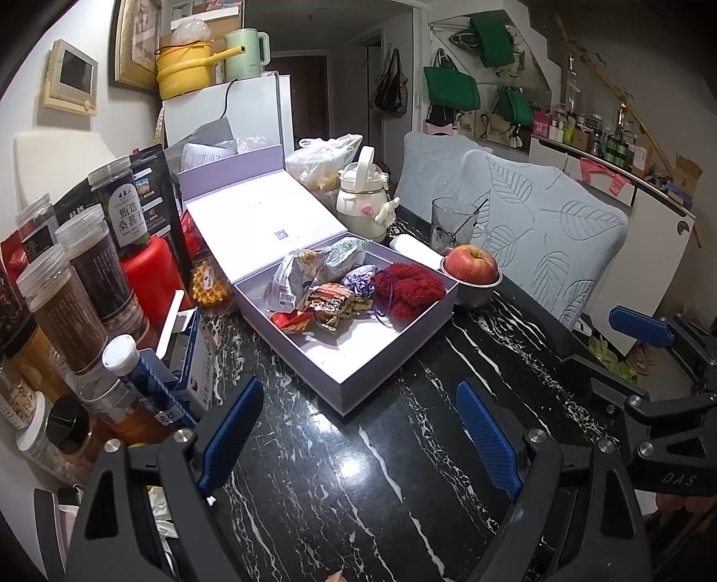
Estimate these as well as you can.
Scanning the photo from its right edge to its left, does the centre come after or before the apple?
After.
After rotating the photo 90 degrees clockwise, is the apple higher or lower than the purple pouch?
Lower.
